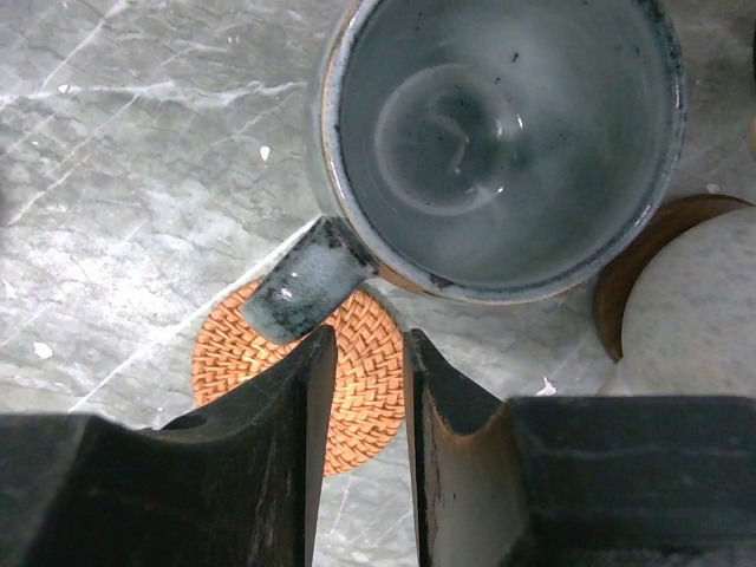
Measured sideways from the fingers, the position of the woven coaster at (232, 353) is 6 centimeters to the left.
From the look of it, the dark grey cup at (497, 138) is 18 centimeters from the camera.
The gripper's remaining advance to be level with the woven coaster at (232, 353) is 2 centimeters.
Centering the tool tip on the dark grey cup at (497, 138) calls for a sideways translation of 4 centimeters to the right.
